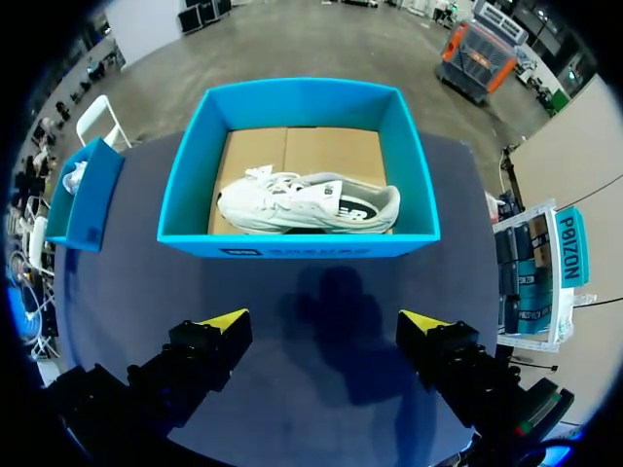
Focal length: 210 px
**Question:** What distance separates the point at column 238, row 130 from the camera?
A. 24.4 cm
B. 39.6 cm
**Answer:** B

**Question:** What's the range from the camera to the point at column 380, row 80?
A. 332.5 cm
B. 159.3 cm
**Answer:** B

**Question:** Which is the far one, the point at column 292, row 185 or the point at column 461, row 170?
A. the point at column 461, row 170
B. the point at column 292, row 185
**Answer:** A

